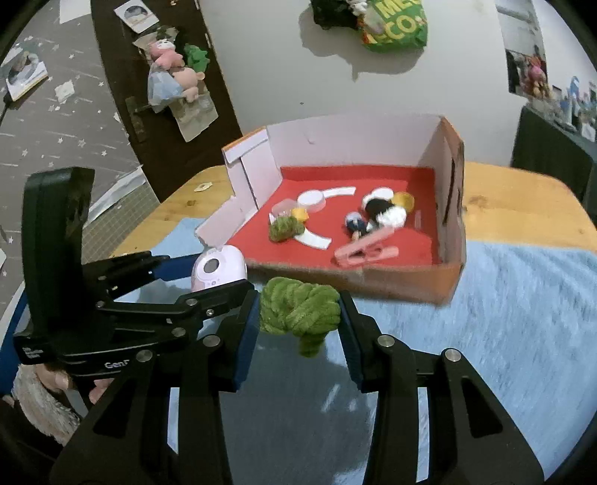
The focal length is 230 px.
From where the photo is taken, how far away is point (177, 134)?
3.619 feet

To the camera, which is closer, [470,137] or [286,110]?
[470,137]

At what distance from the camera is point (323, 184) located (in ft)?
1.205

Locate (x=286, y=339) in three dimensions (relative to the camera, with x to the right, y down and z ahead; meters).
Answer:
(-0.009, 0.087, 0.185)

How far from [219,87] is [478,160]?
1.714 metres

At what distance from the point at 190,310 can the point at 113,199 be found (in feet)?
3.475

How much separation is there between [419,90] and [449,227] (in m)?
1.120

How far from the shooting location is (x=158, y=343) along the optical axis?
83mm

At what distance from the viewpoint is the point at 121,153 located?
0.798 metres

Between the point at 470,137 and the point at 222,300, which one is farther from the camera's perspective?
the point at 470,137

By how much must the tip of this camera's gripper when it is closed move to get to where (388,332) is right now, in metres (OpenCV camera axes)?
(0.074, 0.040, 0.035)

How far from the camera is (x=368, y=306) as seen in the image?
0.621ft

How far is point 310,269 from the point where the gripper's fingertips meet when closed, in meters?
0.043

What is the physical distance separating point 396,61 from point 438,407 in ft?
4.321

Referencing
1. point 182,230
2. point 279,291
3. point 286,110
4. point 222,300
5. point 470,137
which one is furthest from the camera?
point 286,110

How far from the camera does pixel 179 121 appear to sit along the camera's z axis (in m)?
1.072

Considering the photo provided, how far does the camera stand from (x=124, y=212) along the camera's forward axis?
85.7 centimetres

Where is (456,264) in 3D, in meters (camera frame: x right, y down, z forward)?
(0.110, 0.018, 0.130)

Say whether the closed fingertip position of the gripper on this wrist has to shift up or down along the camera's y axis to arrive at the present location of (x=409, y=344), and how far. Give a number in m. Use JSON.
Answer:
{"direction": "down", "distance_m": 0.047}

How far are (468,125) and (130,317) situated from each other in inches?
56.10

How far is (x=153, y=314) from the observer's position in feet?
0.335

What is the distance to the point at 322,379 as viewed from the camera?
0.491 feet

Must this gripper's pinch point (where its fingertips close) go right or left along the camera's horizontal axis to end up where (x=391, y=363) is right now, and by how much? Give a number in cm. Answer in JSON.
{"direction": "right", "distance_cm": 2.9}

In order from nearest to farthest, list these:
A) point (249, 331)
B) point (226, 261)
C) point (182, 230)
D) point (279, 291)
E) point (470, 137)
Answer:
point (249, 331), point (279, 291), point (226, 261), point (182, 230), point (470, 137)

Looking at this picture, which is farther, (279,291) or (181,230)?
(181,230)

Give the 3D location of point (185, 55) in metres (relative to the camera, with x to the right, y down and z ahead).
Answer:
(-0.652, -1.077, 0.910)

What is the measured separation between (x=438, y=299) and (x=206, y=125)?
152.1 centimetres
